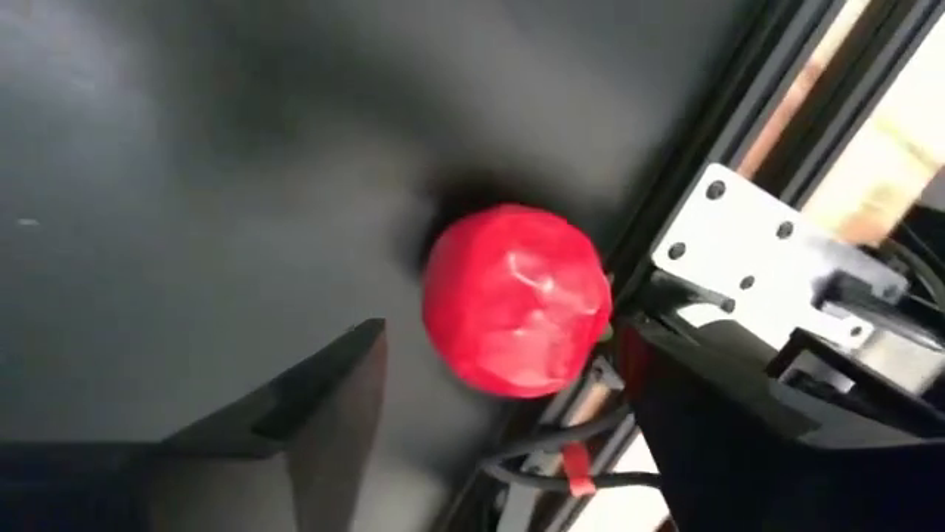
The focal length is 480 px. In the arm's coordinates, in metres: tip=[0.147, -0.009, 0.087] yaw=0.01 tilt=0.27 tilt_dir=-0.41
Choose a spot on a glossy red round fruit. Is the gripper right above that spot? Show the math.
Glossy red round fruit: pixel (517, 303)
Where the gripper would land: (436, 201)
Gap right in the image ≈ 0.016 m
Gap up in the image ≈ -0.016 m
Image right, in the arm's axes = (cos(yaw), sin(yaw)) = (cos(0.01), sin(0.01)) = (1.000, 0.010)
Image up, in the arm's axes = (-sin(yaw), cos(yaw)) = (-0.010, 1.000)
Move = gap right × image right + gap up × image up = 0.016 × (1.000, 0.010) + (-0.016) × (-0.010, 1.000) = (0.016, -0.016) m
Target = tip + move = (0.147, -0.009) + (0.016, -0.016) = (0.163, -0.025) m
Length of the move = √(0.016² + (-0.016)²) = 0.023 m
Lined up (within 0.02 m)? 0.023 ≥ 0.02, so no
